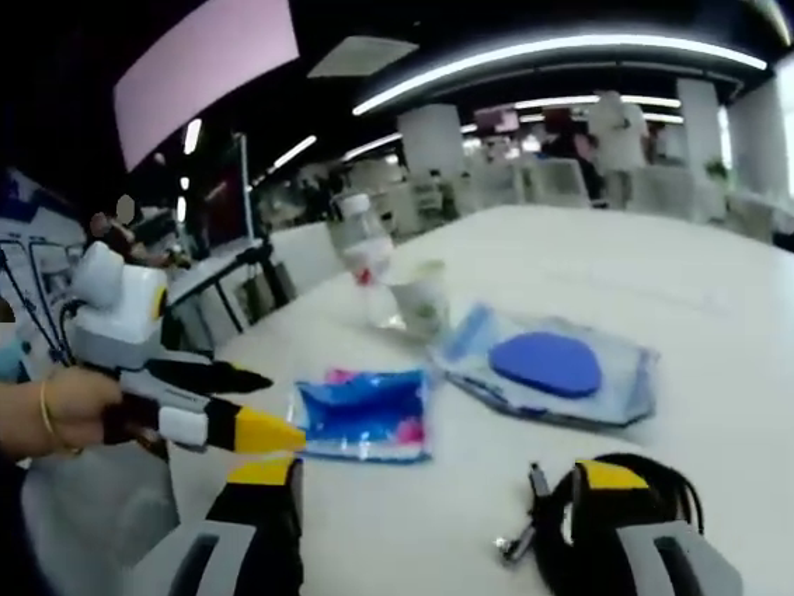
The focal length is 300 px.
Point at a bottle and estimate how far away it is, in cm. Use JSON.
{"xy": [364, 244], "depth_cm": 34.4}
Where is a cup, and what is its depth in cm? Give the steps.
Pixel: (415, 286)
Opposite edges: (398, 302), (447, 297)
Apparent span = √((447 − 398)² + (302 − 297)²) = 49 px
Real span ≈ 5.3 cm
Depth = focal length × real span ÷ apparent span = 300 × 5.3 ÷ 49 = 32.4 cm
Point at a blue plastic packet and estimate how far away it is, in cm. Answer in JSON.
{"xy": [359, 415], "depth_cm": 25.1}
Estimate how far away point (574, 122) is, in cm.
220.6
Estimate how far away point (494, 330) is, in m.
0.319
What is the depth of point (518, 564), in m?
0.130
